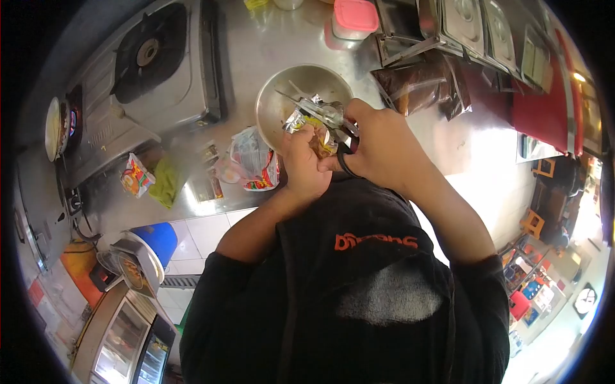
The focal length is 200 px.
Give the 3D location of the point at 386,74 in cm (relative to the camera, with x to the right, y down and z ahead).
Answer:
(17.6, -30.6, 39.5)

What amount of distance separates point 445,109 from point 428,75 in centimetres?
11.1

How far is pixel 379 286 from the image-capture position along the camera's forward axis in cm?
19.5

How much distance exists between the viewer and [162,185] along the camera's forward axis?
39.6 cm

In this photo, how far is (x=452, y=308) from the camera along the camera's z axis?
0.494ft

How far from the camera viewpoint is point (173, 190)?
41.3 centimetres

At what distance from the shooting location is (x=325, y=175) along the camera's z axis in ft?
0.937

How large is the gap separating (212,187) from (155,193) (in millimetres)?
185

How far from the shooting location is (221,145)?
0.424 metres

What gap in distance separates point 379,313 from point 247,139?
1.380 feet

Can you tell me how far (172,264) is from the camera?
4.689 ft

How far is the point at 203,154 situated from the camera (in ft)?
1.372

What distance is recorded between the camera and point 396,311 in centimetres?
16.9

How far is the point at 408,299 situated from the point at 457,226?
115 mm

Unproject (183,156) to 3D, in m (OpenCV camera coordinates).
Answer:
(-0.321, -0.100, 0.396)

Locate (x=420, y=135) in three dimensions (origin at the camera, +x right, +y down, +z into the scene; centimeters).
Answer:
(35.1, -20.8, 56.8)
